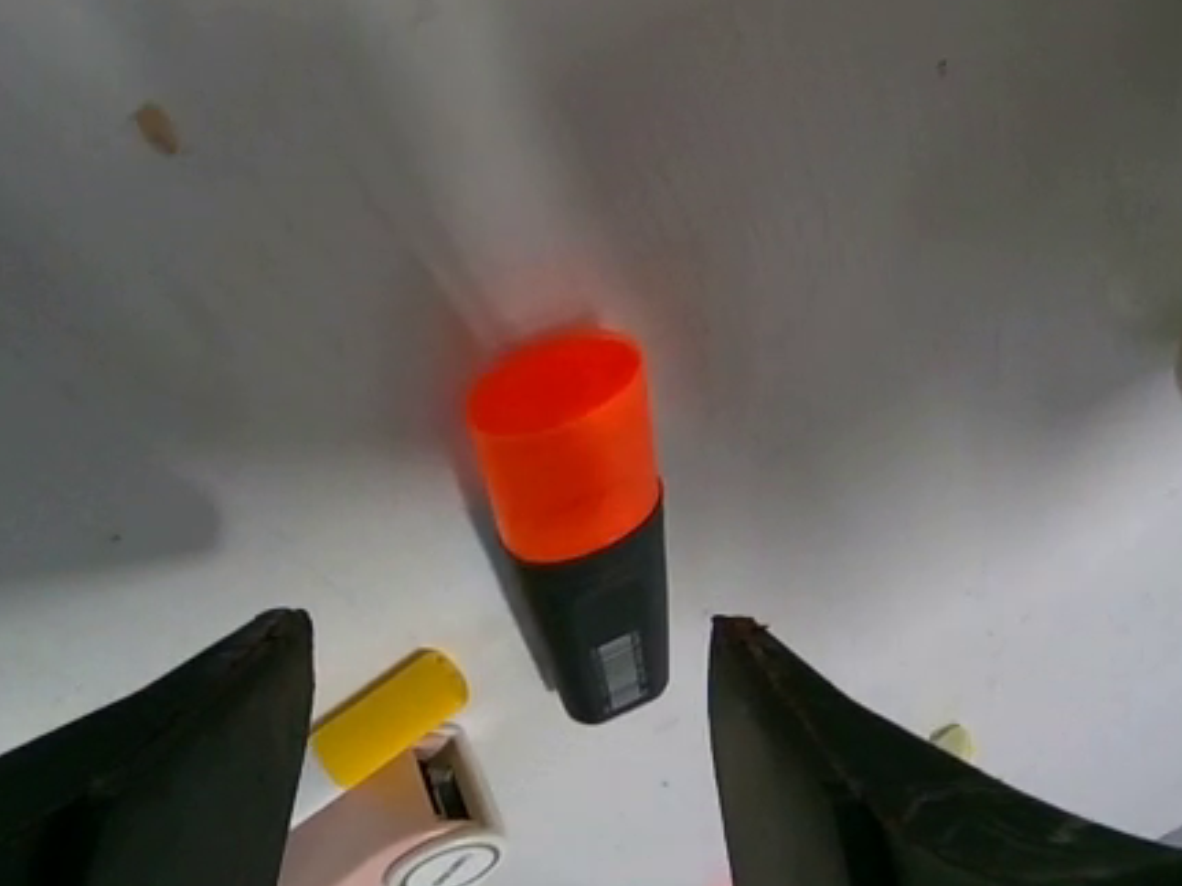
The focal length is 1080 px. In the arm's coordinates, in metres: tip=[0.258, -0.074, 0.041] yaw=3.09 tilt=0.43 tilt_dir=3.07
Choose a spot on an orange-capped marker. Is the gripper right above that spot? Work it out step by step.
Orange-capped marker: at (560, 407)
Going straight down, the gripper lands at: (428, 481)
Offset right in the picture ≈ 0.016 m
Offset up in the picture ≈ 0.022 m
Picture right, in the arm's axes = (cos(yaw), sin(yaw)) = (cos(3.09), sin(3.09)) = (-0.999, 0.052)
Picture up, in the arm's axes = (-sin(yaw), cos(yaw)) = (-0.052, -0.999)
Move = offset right × picture right + offset up × picture up = 0.016 × (-0.999, 0.052) + 0.022 × (-0.052, -0.999) = (-0.017, -0.021) m
Goal = tip + move = (0.258, -0.074) + (-0.017, -0.021) = (0.241, -0.095) m
Length of the move = √((-0.017)² + (-0.021)²) = 0.027 m
Lined up (within 0.02 m)? 0.027 ≥ 0.02, so no
